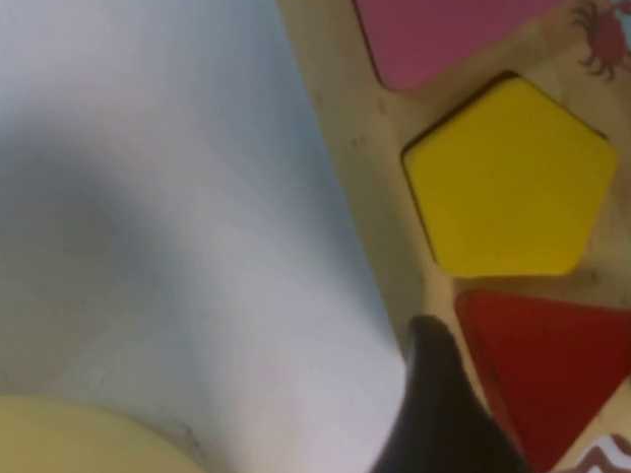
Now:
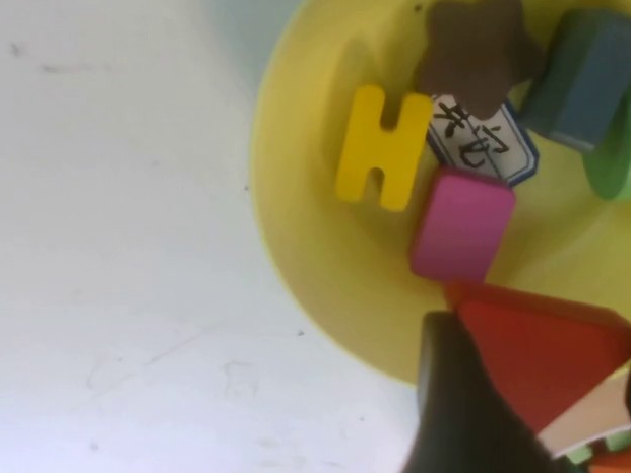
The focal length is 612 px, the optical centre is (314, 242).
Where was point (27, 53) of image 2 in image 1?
out of view
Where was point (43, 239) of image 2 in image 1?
out of view
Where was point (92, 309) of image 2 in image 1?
out of view
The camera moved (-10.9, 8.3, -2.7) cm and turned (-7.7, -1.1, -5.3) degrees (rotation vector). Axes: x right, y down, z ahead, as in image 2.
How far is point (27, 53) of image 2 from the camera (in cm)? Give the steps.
Same point in image 1: out of view, so can't triangulate
Estimated depth ≈ 18.9 cm
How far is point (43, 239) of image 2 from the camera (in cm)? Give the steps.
Same point in image 1: out of view, so can't triangulate
Estimated depth ≈ 20.8 cm
